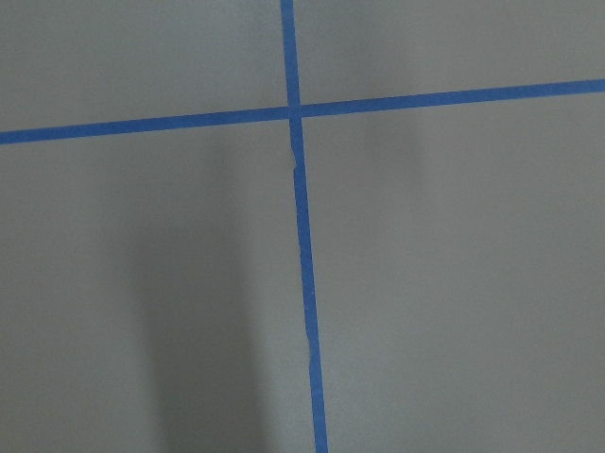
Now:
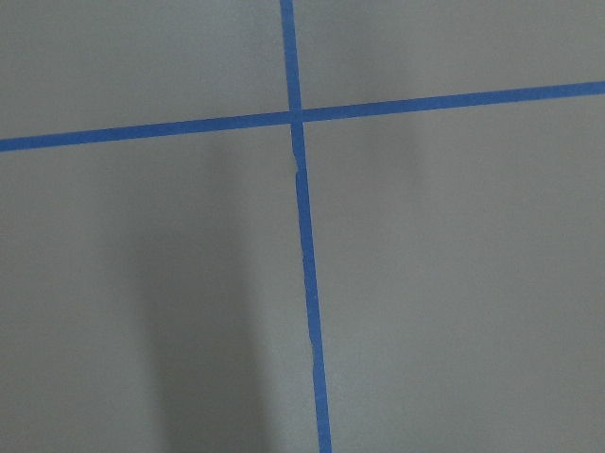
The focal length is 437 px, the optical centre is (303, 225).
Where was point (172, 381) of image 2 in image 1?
[169, 376]
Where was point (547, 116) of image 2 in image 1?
[547, 113]
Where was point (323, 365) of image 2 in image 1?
[320, 361]
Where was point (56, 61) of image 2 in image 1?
[55, 55]
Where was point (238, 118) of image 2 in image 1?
[237, 113]
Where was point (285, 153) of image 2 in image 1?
[283, 148]
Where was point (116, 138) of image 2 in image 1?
[115, 132]
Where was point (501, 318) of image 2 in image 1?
[499, 316]
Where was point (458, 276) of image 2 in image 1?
[455, 274]
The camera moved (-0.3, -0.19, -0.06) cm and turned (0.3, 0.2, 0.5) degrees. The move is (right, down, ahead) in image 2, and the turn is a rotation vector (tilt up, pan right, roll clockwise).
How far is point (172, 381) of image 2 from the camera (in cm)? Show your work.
Same point in image 1: (169, 376)
Lens distortion: small
With the camera's turn undone = (169, 376) rotated by (-0.3, -0.2, -0.5) degrees = (168, 380)
Shift in x = 168 - 172 = -4 px, too small to triangulate
Depth: about 36.0 cm
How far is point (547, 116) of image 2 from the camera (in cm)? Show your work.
Same point in image 1: (547, 113)
Lens distortion: small
With the camera's turn undone = (547, 113) rotated by (-0.3, -0.2, -0.5) degrees = (544, 114)
Shift in x = 544 - 547 = -3 px, too small to triangulate
Depth: about 35.6 cm
